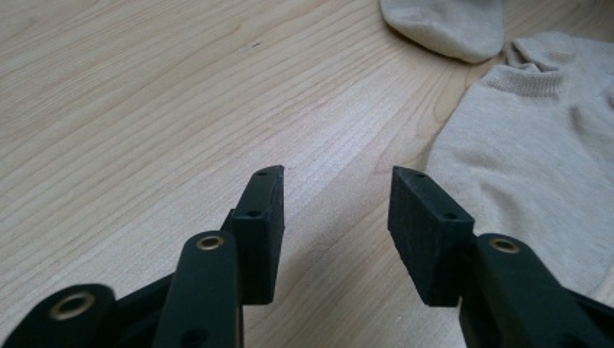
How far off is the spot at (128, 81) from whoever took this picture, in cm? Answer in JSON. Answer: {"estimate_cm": 17.2}
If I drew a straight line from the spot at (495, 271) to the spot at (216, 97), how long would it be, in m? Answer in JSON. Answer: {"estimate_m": 0.149}
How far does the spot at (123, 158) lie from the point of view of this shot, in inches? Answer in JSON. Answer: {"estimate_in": 5.8}
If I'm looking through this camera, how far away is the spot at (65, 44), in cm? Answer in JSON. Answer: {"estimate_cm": 18.8}
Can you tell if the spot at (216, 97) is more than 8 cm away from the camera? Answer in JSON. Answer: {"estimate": true}
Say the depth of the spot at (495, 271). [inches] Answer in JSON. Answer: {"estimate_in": 2.3}
